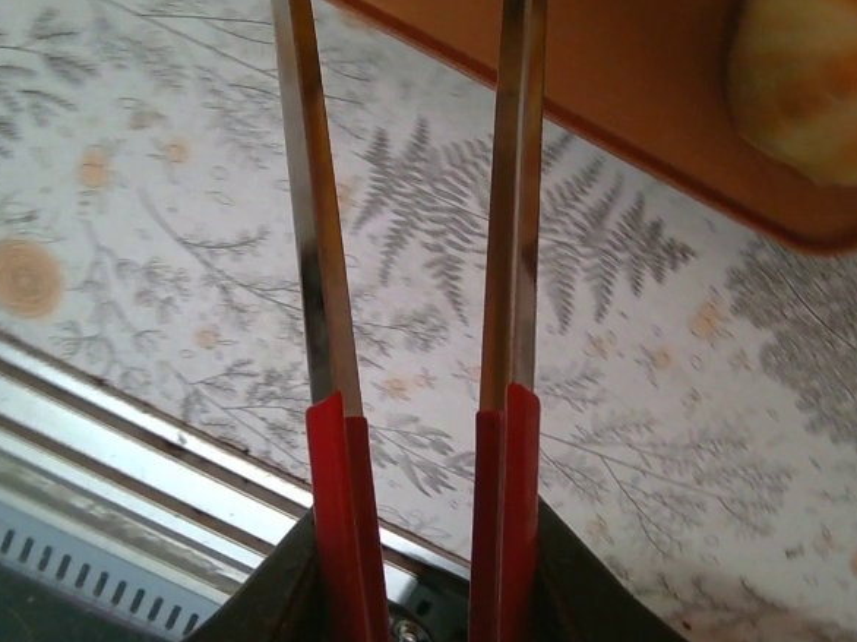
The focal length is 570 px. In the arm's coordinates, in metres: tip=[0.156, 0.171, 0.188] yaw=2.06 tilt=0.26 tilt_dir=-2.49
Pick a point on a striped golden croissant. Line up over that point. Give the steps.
Striped golden croissant: pixel (806, 47)
Where the gripper would land: (437, 316)
Offset right in the image ~ 0.134 m
Offset up in the image ~ 0.104 m
Image right, in the arm's axes = (cos(yaw), sin(yaw)) = (cos(2.06), sin(2.06)) = (-0.470, 0.883)
Image up, in the arm's axes = (-sin(yaw), cos(yaw)) = (-0.883, -0.470)
Move = offset right * image right + offset up * image up = 0.134 * (-0.470, 0.883) + 0.104 * (-0.883, -0.470) = (-0.155, 0.069) m
New position = tip + move = (0.156, 0.171) + (-0.155, 0.069) = (0.001, 0.240) m
Length of the move = sqrt((-0.155)**2 + 0.069**2) = 0.170 m
Lined up before the move (within 0.02 m)? 0.170 >= 0.02, so no
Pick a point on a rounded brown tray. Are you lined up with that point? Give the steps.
Rounded brown tray: pixel (636, 41)
Where the gripper would land: (437, 316)
Offset right in the image ~ 0.085 m
Offset up in the image ~ 0.117 m
Image right, in the arm's axes = (cos(yaw), sin(yaw)) = (cos(2.06), sin(2.06)) = (-0.470, 0.883)
Image up, in the arm's axes = (-sin(yaw), cos(yaw)) = (-0.883, -0.470)
Move = offset right * image right + offset up * image up = 0.085 * (-0.470, 0.883) + 0.117 * (-0.883, -0.470) = (-0.143, 0.020) m
New position = tip + move = (0.156, 0.171) + (-0.143, 0.020) = (0.013, 0.191) m
Length of the move = sqrt((-0.143)**2 + 0.020**2) = 0.144 m
Lined up (within 0.02 m)? 0.144 >= 0.02, so no
